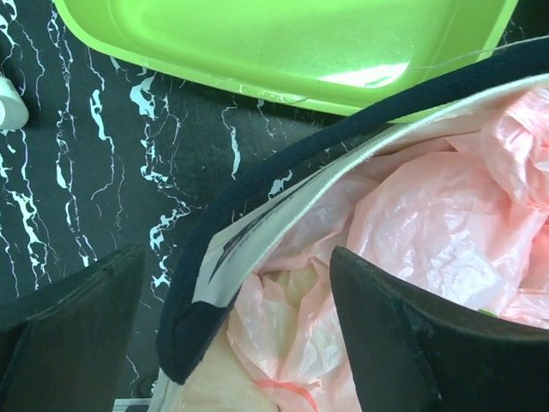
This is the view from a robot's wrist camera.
Q1. Tell me the distance from the viewpoint to the lime tray seen at (x=287, y=42). (in millimeters) Roughly is fine.
A1. 362 mm

Q2. How far from the camera would you say the spot at (x=285, y=20) is? (in millimeters) Roughly is fine.
A2. 358 mm

Q3. Which one is farther, camera-wise: the spot at (x=227, y=154) or the spot at (x=440, y=365)?
A3. the spot at (x=227, y=154)

